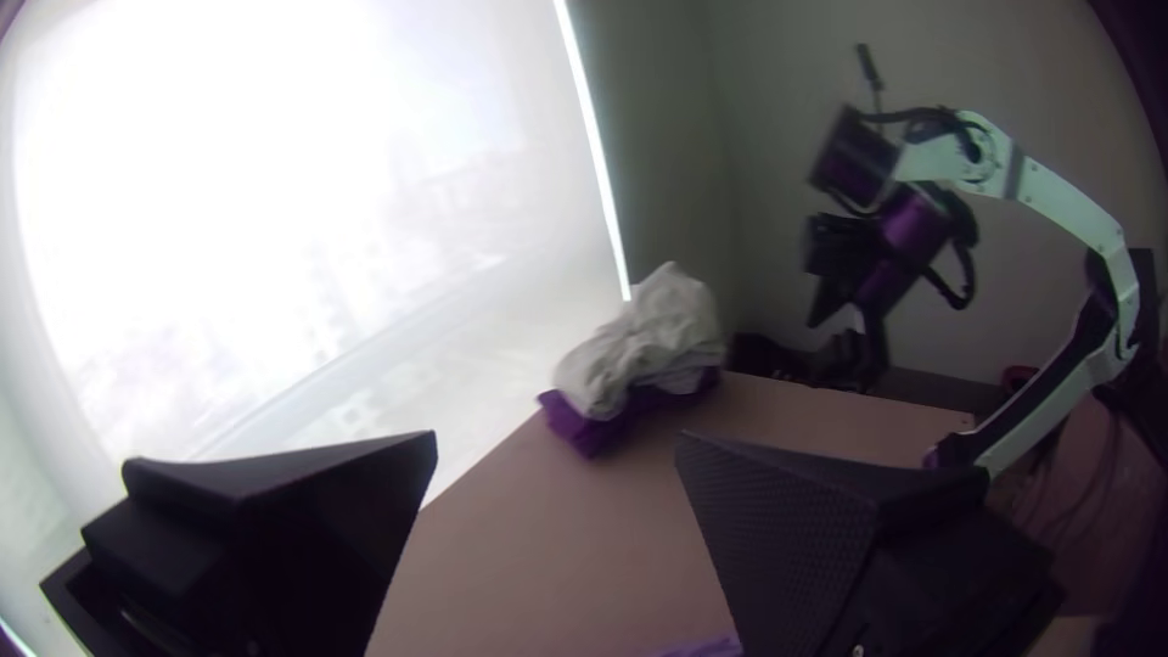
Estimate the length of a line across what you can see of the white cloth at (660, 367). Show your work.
Physical size: about 16.3 cm
Edge pixels: (614, 321), (686, 393)
Apparent size = sqrt((686 - 614)^2 + (393 - 321)^2) = 102 px
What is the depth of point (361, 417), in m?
0.689
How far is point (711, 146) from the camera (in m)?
1.493
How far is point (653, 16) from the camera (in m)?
1.097
